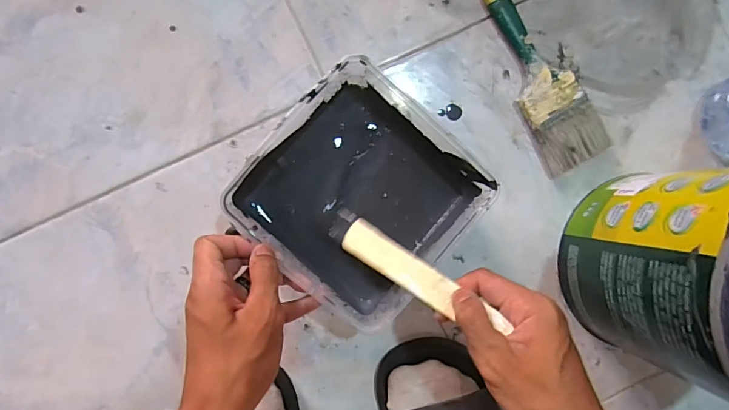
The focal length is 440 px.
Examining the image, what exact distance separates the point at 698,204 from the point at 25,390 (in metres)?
0.561

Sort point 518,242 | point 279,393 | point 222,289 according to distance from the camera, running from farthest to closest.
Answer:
point 518,242 → point 279,393 → point 222,289

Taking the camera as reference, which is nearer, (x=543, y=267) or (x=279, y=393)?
(x=279, y=393)

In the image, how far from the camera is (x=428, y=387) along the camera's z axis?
40.1 cm

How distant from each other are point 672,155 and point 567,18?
174mm

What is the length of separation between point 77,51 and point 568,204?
48.5cm

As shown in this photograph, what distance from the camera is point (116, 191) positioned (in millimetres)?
403

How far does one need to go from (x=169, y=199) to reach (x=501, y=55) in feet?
1.128

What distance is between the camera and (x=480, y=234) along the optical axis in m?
0.432

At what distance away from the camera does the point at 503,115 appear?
0.432 metres

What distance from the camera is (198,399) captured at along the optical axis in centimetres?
26.4

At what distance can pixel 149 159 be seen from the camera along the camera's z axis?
15.82 inches

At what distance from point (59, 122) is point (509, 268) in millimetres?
440

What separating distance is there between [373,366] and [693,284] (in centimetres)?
26.7

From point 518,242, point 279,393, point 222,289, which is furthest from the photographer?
point 518,242

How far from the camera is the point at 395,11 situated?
1.378 feet

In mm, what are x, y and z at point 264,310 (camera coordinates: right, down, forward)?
(-66, 69, 289)

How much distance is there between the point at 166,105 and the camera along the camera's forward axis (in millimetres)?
402

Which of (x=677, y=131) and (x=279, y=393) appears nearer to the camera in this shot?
(x=279, y=393)

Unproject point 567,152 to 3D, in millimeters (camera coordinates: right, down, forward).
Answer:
(193, -50, 421)

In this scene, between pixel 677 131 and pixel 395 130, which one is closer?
pixel 395 130

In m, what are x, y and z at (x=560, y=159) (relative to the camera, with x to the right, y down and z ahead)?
(0.187, -0.044, 0.421)

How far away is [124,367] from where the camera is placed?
39.9 cm
